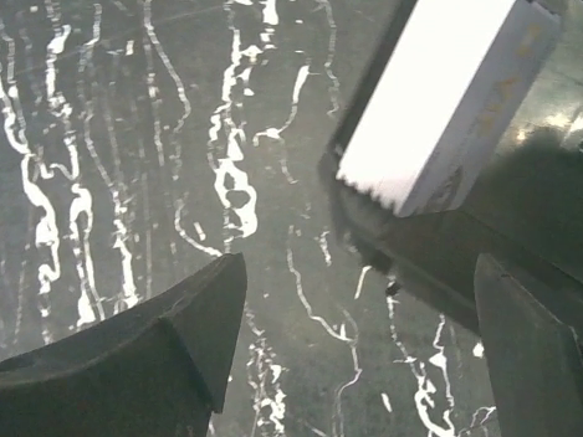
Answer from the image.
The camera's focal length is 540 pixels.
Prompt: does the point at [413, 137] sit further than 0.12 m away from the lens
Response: yes

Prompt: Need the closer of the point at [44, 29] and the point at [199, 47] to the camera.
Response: point at [199, 47]

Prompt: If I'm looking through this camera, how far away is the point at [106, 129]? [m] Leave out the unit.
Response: 0.348

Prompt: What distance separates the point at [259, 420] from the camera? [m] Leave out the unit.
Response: 0.326

